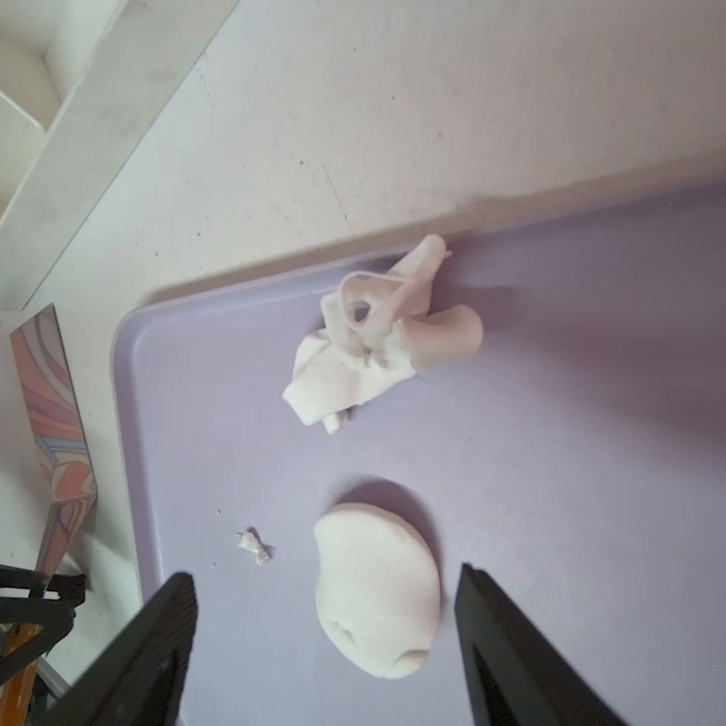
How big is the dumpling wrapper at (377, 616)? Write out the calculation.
True size ~ 7.2 cm
Opposite edges: (377, 507), (377, 677)
Apparent size = 677 - 507 = 170 px
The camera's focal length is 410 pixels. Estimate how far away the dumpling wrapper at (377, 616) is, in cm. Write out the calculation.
Depth = focal length * true size / apparent size = 410 * 7.2 / 170 = 17.4 cm
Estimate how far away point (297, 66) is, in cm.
18.2
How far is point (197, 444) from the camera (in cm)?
23.2
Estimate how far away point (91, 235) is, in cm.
26.8
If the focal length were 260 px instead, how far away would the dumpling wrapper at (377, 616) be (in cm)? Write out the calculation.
Depth = focal length * true size / apparent size = 260 * 7.2 / 170 = 11.0 cm
